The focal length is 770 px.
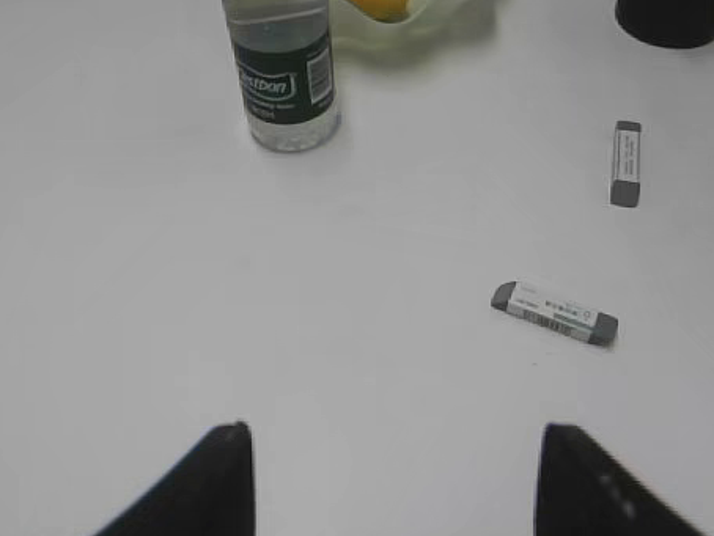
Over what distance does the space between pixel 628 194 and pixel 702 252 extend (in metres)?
0.05

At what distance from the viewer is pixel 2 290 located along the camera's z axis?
17.04 inches

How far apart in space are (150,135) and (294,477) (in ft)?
0.85

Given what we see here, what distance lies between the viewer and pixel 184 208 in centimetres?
46.7

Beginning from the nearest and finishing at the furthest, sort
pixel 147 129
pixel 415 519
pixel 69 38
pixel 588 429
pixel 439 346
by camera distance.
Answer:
pixel 415 519, pixel 588 429, pixel 439 346, pixel 147 129, pixel 69 38

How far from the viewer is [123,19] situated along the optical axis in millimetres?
589

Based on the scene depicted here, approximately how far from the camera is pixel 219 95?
0.53 m

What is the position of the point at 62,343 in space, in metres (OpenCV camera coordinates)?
(-0.154, 0.039, 0.409)

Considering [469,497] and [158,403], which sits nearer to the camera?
[469,497]

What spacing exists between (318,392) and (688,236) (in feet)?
0.75

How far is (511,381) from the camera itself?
385mm

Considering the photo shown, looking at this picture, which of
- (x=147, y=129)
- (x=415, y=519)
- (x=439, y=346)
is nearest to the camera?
(x=415, y=519)

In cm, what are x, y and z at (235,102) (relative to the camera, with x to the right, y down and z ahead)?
(-8.2, -11.1, 52.5)

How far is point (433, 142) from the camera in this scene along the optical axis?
495 mm

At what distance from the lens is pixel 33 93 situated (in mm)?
539

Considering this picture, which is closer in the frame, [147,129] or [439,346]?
[439,346]

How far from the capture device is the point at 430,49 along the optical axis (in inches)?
21.83

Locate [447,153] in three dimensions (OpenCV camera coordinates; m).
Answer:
(0.057, -0.073, 0.488)

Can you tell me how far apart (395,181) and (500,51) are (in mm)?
149

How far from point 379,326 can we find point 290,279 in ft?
0.19

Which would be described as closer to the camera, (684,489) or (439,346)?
(684,489)

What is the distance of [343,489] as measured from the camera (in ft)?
1.16

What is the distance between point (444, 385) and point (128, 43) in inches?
14.08
